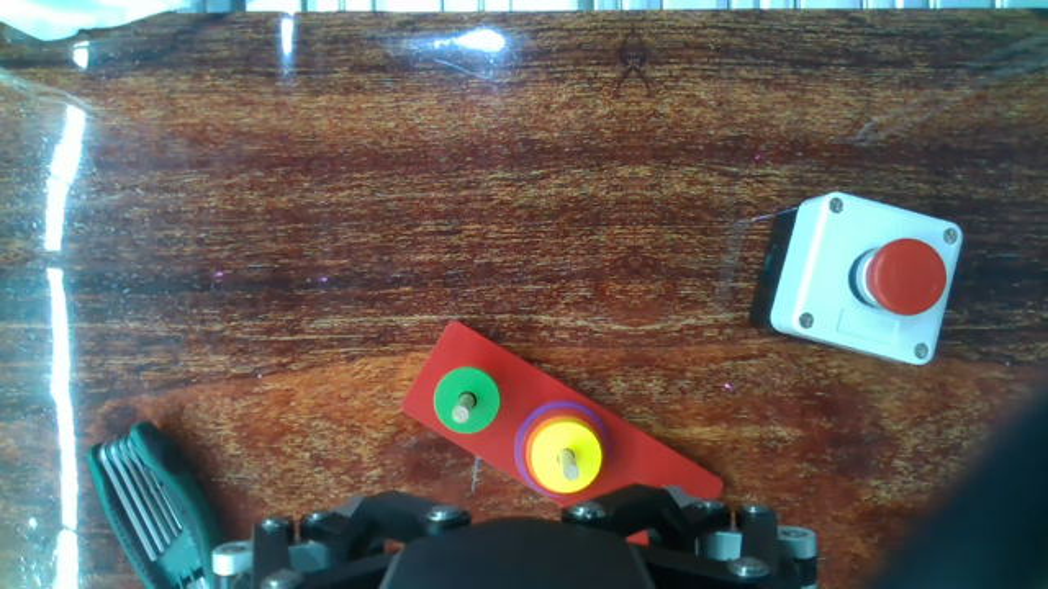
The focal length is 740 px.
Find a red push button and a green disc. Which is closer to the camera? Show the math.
Red push button: pixel (907, 269), depth ≈ 32.5 cm
Green disc: pixel (467, 382), depth ≈ 37.4 cm
Compare the depths: 32.5 < 37.4
Closer: red push button
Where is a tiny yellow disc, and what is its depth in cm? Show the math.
Pixel: (562, 436)
Edge pixels: (564, 419), (564, 493)
Span in the image = 493 − 419 = 74 px
Real span ≈ 3.8 cm
Depth = focal length × real span / span in the image = 740 × 3.8 / 74 = 38.0 cm
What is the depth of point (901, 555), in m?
0.420
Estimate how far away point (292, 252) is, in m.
0.413
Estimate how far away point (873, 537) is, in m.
0.420
